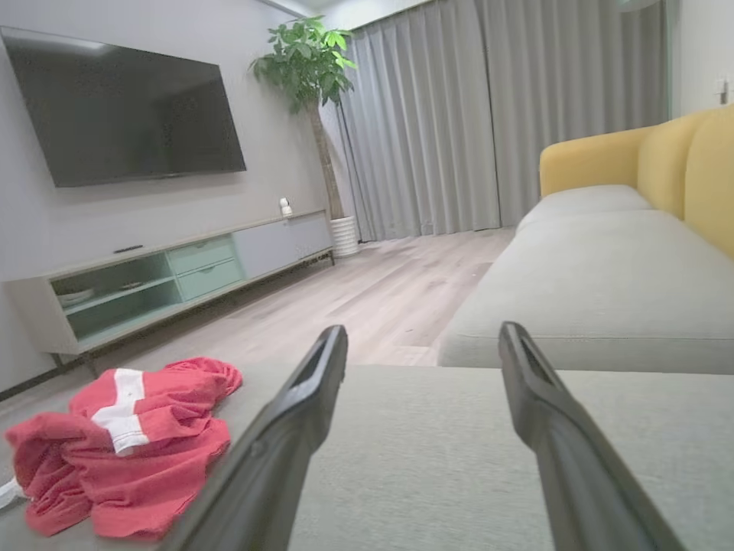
**Copying the photo's arrangement of the dark wall-mounted television and the tall green potted plant onto a shelf, which side would the dark wall-mounted television occupy, left or right?**
left

**Swiping on a touchscreen showing this image from the tall green potted plant straight over to the dark wall-mounted television, would the swipe go left or right?**
left

**If the hand sits mid-frame, which side of it, left or right, has more room to spare because of the garment near x=113, y=460?**
right

**Rebuilding this photo as paper cutout layers, should the tall green potted plant be placed in front of the dark wall-mounted television?**
no

**Which side edge, right or left, could the garment near x=113, y=460 reach with the shorter sideways trip?**
left

